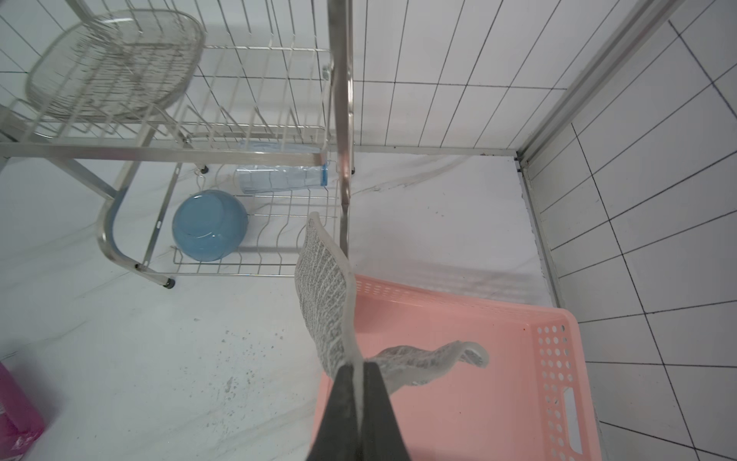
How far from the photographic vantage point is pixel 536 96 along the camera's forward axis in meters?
0.474

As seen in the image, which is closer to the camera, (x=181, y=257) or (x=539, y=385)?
(x=539, y=385)

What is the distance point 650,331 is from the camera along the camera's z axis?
13.83 inches

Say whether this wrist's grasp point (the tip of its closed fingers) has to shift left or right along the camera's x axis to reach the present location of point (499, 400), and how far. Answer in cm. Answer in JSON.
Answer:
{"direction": "right", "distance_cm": 20.7}

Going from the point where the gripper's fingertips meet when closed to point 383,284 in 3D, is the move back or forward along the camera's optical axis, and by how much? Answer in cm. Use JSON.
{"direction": "forward", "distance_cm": 27.7}

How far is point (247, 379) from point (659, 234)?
60.9 centimetres

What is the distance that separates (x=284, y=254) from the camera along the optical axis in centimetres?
46.9

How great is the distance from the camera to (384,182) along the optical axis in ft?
1.765

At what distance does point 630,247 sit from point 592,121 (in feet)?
0.676

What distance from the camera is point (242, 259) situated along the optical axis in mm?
465

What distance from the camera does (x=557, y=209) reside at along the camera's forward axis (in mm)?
511

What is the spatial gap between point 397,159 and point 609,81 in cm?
36.0

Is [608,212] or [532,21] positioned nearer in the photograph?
[532,21]

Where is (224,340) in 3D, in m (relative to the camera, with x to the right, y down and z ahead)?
(-0.219, 0.163, 0.412)

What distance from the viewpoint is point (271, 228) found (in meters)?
0.490

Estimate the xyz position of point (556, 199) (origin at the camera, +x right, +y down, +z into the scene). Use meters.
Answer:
(0.388, -0.057, 0.514)

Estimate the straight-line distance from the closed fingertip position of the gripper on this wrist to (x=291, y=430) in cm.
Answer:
36.1

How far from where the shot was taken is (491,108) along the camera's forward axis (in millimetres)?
498

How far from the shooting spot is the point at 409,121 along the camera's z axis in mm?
531

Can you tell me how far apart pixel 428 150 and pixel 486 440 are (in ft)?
1.617

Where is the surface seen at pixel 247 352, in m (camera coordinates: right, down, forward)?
(-0.179, 0.179, 0.406)

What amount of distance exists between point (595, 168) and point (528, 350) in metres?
0.305

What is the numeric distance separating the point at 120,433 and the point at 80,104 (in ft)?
1.326

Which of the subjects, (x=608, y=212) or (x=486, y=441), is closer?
(x=486, y=441)

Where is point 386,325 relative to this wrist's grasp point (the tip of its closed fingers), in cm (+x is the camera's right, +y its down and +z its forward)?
(4.1, 9.5, 32.9)
